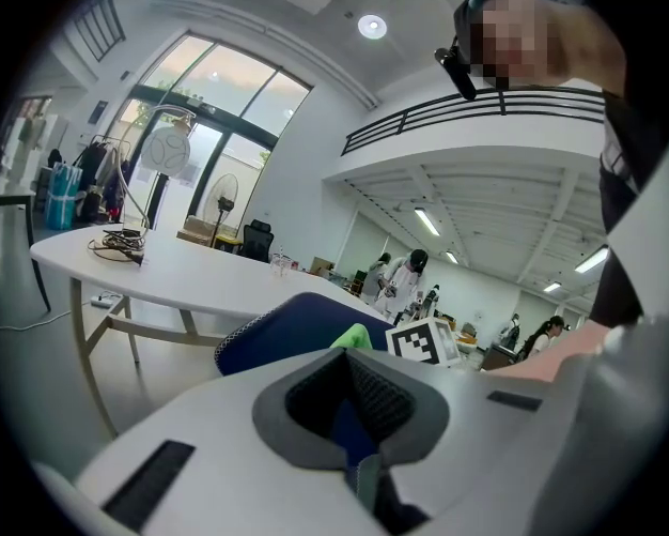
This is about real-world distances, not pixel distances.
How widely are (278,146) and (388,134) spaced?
2086 mm

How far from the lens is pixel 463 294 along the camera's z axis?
15.631 ft

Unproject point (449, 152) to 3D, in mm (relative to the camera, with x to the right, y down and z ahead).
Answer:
(1195, -1223, 1254)

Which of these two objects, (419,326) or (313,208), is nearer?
(419,326)

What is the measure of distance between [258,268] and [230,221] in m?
2.802

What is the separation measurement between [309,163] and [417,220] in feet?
10.156

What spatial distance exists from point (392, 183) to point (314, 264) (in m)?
2.425

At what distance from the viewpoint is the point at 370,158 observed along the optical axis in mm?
2171

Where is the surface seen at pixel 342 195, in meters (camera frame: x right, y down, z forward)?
(0.186, -1.748, 3.671)

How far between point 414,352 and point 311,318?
21.4 cm

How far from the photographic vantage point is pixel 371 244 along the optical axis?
15.479 feet

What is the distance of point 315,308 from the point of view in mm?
339

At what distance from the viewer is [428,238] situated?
4884mm

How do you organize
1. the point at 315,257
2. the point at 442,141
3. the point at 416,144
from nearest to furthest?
1. the point at 442,141
2. the point at 416,144
3. the point at 315,257

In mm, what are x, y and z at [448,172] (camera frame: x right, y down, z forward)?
(1621, -1377, 1819)

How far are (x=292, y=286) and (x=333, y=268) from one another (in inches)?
132.58

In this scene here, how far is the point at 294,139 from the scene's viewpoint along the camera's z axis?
2763 mm

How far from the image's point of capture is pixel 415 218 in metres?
3.951

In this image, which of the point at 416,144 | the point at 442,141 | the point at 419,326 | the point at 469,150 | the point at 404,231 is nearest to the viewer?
the point at 419,326

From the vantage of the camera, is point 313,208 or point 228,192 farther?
point 313,208

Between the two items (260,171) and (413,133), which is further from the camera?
(260,171)

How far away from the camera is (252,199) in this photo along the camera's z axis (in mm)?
2745

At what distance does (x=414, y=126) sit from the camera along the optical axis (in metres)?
1.813
